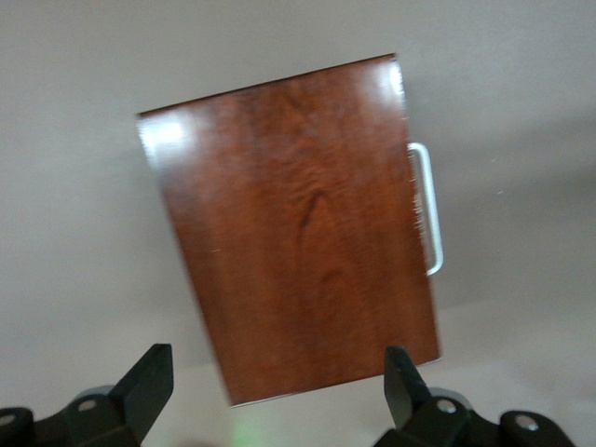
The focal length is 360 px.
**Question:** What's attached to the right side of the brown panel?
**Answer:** a silver metal handle

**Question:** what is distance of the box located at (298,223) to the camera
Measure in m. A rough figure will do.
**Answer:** 0.38

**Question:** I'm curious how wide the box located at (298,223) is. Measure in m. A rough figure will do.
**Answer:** 0.25

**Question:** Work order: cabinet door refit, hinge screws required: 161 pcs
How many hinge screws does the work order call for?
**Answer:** 161 pcs

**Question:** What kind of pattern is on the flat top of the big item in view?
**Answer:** reddish-brown wood grain

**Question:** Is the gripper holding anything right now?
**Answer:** No, the jaws are open and nothing is between their tips.

